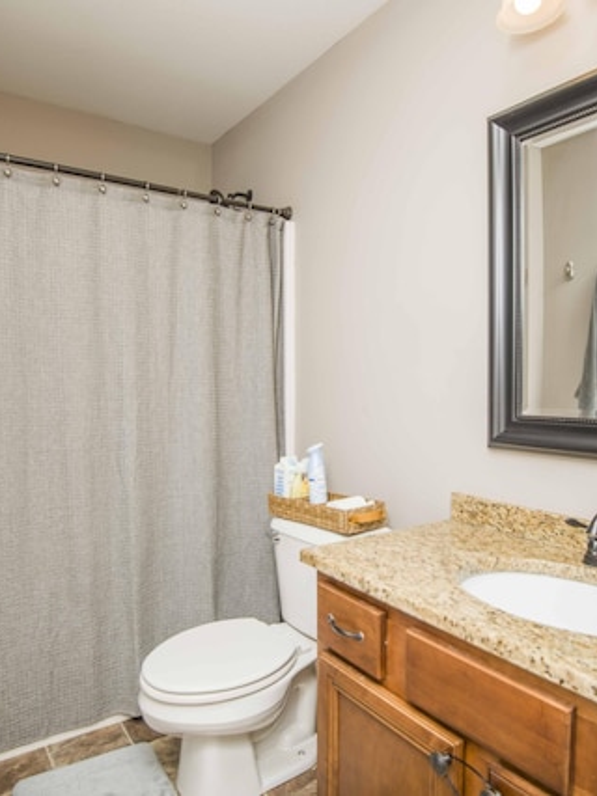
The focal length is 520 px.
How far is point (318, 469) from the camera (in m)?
1.895
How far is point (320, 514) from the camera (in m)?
1.723
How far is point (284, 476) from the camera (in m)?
2.031
